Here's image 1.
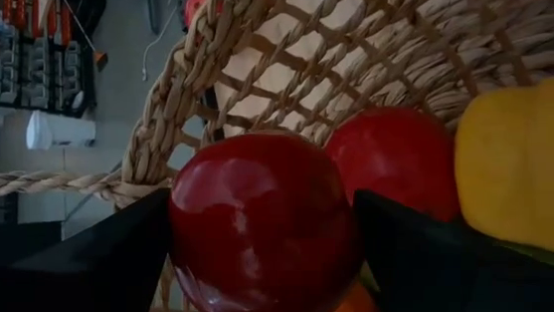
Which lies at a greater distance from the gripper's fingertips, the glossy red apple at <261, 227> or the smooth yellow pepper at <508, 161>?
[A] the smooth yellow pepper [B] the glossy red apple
A
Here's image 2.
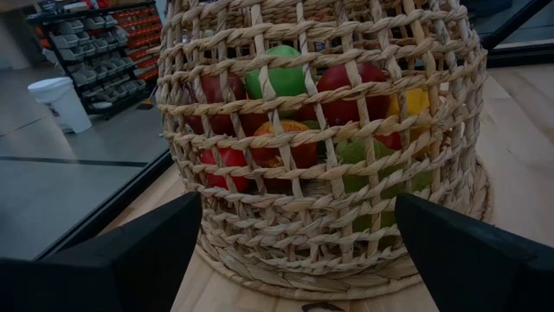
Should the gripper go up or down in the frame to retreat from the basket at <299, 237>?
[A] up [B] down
A
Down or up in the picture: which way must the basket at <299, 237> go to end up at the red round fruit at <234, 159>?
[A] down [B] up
B
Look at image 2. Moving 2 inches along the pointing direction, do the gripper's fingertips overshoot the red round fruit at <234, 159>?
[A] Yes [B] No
B
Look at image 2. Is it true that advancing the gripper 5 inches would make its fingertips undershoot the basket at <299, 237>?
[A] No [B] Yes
A
